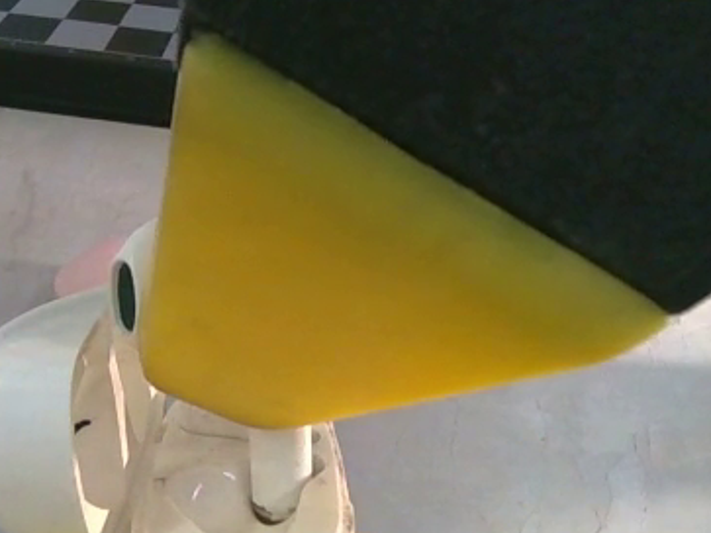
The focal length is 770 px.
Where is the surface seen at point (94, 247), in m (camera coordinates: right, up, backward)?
(-0.131, 0.009, -0.375)

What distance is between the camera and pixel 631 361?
0.409 metres

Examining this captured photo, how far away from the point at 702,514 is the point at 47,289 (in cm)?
31.9

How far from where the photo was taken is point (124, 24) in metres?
0.530

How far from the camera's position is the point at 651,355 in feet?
1.359

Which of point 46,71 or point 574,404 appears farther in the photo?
point 46,71

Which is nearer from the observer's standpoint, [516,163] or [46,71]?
[516,163]

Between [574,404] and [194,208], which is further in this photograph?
[574,404]

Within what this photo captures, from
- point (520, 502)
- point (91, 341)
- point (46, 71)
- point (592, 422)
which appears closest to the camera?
point (91, 341)

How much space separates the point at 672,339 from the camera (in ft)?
1.400

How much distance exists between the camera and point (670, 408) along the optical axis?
15.25 inches

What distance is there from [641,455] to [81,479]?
341 mm

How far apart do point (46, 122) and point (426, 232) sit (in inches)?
19.97

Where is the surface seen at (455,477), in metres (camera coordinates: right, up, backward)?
(0.042, -0.090, -0.333)

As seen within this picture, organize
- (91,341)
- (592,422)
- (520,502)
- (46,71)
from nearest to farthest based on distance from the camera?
(91,341) < (520,502) < (592,422) < (46,71)

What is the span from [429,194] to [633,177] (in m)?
0.011

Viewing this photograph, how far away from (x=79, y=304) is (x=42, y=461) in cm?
2.3

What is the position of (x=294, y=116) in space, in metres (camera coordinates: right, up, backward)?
(-0.003, 0.008, -0.042)

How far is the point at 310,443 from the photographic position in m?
0.078

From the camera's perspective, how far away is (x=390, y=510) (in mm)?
314

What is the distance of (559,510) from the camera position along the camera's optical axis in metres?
0.330

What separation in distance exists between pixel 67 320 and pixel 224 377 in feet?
0.071

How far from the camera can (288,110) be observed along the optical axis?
0.042 metres
